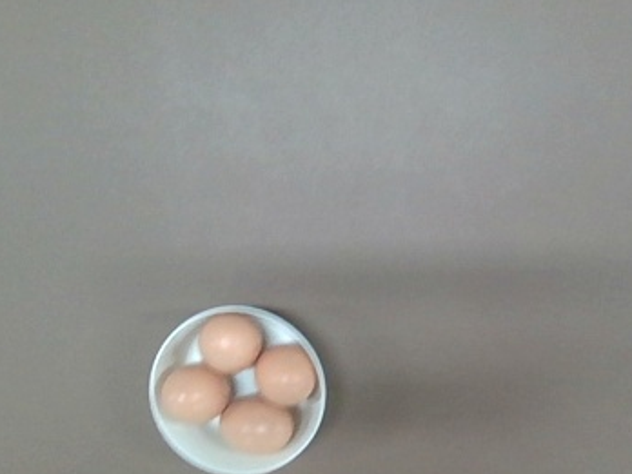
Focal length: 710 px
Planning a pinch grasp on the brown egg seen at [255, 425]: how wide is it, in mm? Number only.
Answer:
50
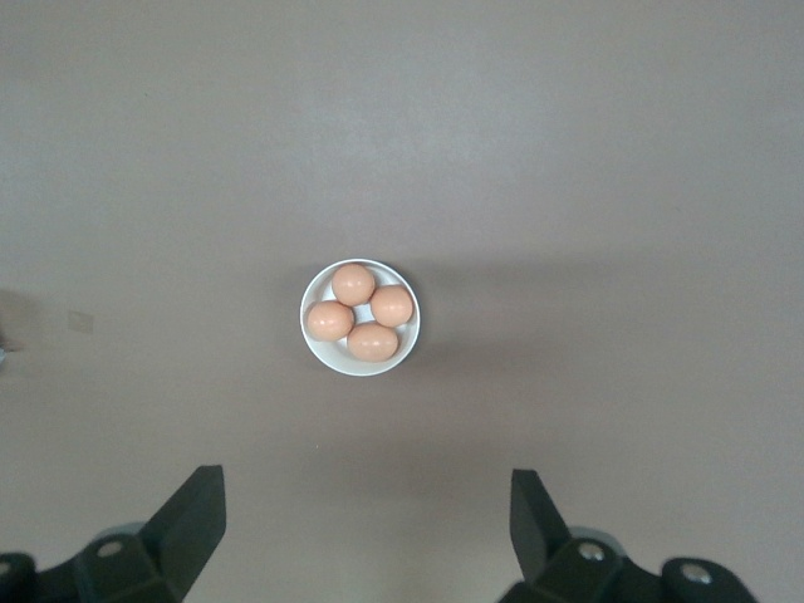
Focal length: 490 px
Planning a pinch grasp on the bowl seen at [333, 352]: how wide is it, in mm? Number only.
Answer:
121
